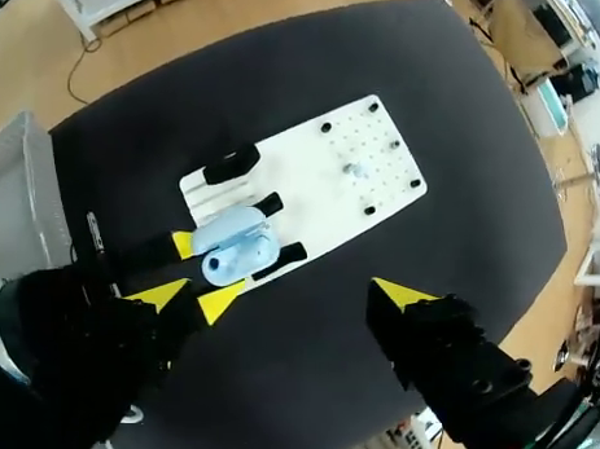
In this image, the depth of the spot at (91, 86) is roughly 968 mm.
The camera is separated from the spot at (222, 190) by 318 mm.
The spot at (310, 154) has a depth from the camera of 336 mm.
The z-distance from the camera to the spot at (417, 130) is 367 mm.
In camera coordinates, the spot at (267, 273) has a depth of 300 mm.
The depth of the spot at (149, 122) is 314 mm.
